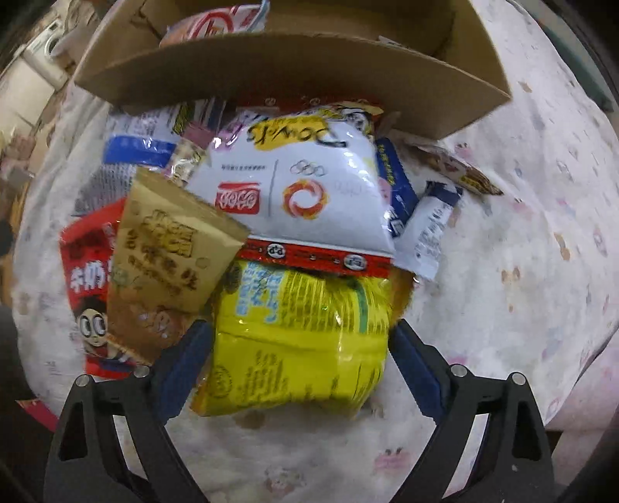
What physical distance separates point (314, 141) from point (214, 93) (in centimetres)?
9.3

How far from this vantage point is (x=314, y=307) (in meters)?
0.089

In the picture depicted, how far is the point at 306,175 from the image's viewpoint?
0.302ft

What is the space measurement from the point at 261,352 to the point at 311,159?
8.0 cm

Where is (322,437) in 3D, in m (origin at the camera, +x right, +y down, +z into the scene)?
(0.013, 0.106, 0.112)

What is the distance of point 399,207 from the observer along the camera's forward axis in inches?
5.32

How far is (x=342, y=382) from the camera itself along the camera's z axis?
8.2 cm

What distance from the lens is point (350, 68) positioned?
9.2 centimetres

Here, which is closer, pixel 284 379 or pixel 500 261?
pixel 284 379

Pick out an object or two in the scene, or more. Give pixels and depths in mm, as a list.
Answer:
- brown pouch [170, 262]: 92 mm
- yellow bag [302, 309]: 89 mm
- white bag [302, 186]: 92 mm

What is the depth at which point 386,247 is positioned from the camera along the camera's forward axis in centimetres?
8.8

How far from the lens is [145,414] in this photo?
0.148ft

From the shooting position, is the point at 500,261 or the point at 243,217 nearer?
the point at 243,217

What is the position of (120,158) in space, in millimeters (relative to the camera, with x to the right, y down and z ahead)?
(-107, -59, 104)

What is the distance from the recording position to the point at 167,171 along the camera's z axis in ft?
0.346

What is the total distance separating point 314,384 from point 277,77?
155 millimetres

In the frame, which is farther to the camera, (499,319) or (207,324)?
(499,319)

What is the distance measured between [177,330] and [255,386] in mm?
51
